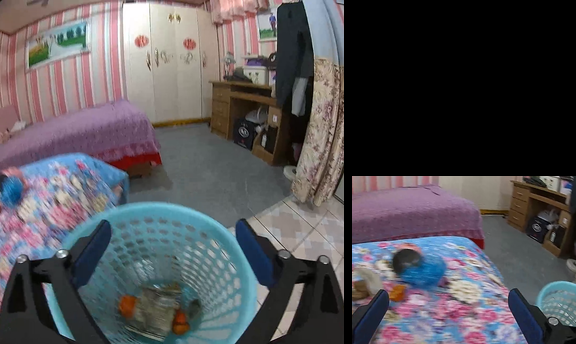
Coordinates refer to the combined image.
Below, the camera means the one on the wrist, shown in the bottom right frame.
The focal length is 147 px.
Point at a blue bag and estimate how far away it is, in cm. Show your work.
Location: (422, 272)
Edge pixels: (411, 284), (443, 260)
Size in the image = √((443 - 411)² + (284 - 260)²) = 40 px
Real size ≈ 8.5 cm
Depth = focal length × real size / size in the image = 147 × 8.5 / 40 = 31.2 cm
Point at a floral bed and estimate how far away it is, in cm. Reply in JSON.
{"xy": [471, 336], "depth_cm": 20.7}
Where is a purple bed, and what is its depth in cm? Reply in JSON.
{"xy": [377, 213], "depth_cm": 90.4}
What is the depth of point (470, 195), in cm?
241.6
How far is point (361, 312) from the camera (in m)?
0.074
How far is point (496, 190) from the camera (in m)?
2.484
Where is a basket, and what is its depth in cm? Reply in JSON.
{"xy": [554, 284], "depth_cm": 30.2}
